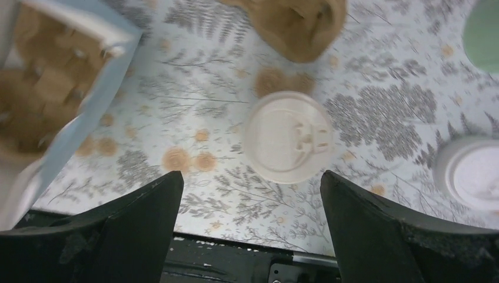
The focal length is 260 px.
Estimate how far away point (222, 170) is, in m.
0.37
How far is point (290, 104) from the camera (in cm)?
23.2
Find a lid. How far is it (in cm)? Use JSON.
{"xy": [288, 129], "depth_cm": 23.7}
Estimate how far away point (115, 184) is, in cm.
38.1
